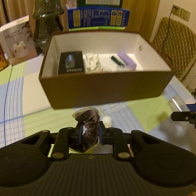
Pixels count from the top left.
| camera range to the black carton at x=71, y=63 (metres) | 0.338 |
| nearer to lens (the checked tablecloth at x=22, y=105 / the lilac block at x=126, y=61) | checked tablecloth |
| the white pill bottle at x=107, y=120 observed depth (metres) | 0.258 |
| d(the white pill bottle at x=107, y=120, point x=127, y=7) (metres) | 0.763 |
| range to the brown cardboard box at x=105, y=89 (metres) | 0.257 |
| excess range of point x=100, y=48 relative to the dark hair scrunchie at x=89, y=128 (metres) | 0.296 |
